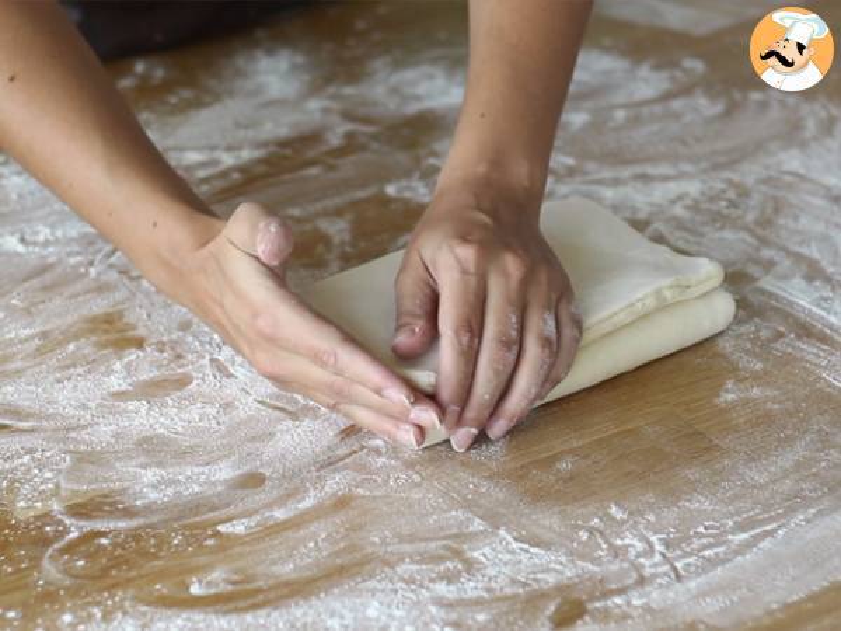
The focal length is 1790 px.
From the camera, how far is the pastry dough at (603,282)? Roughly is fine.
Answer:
Around 118 cm
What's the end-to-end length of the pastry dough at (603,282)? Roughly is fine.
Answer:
Around 27 cm
